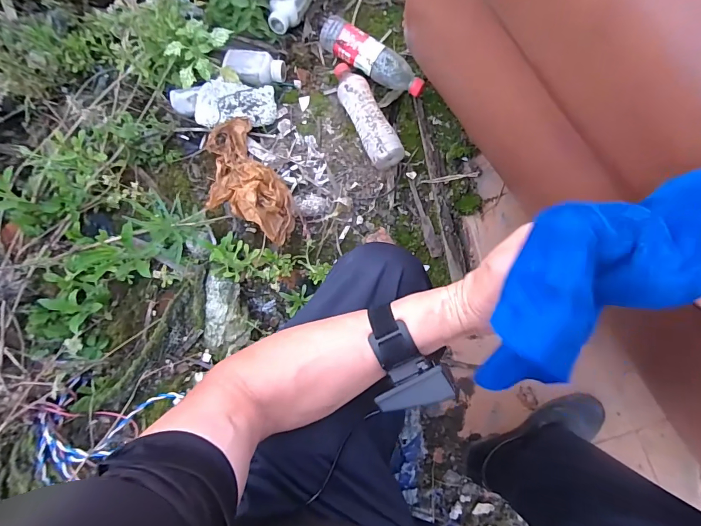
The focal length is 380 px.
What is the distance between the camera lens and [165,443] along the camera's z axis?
242 millimetres

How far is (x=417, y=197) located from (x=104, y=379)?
689 mm

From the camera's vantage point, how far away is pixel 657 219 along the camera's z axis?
0.819 ft

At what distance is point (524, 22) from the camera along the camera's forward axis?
36.4 centimetres

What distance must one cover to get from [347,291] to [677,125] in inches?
12.49

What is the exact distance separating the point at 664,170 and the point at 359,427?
346 millimetres

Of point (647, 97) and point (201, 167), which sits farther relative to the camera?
point (201, 167)

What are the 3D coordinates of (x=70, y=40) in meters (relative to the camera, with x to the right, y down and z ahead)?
(-0.558, -0.444, 0.765)

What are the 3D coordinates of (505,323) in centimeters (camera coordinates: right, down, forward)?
(10.9, 4.3, 27.1)

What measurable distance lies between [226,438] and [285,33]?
2.719ft

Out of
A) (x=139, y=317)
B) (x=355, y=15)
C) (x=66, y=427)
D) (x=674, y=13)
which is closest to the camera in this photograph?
(x=674, y=13)

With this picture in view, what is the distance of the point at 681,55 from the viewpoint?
264 mm

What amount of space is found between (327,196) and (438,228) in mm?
231

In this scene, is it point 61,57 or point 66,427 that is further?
point 61,57

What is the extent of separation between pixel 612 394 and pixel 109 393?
0.916 metres

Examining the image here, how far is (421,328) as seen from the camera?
32.3cm

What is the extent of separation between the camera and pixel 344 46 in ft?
2.493

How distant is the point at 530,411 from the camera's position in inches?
29.50

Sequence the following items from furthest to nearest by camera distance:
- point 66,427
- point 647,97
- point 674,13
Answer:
point 66,427
point 647,97
point 674,13

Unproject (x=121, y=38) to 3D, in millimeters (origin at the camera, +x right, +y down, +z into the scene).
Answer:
(-438, -429, 733)

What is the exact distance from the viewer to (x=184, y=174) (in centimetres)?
78.5

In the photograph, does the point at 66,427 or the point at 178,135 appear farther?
the point at 178,135

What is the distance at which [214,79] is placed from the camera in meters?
0.744
